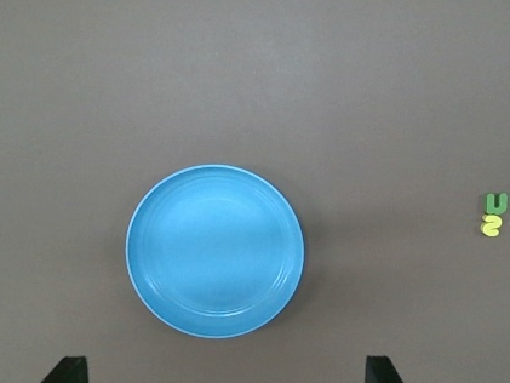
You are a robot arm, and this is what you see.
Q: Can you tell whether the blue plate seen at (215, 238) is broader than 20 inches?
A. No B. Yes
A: A
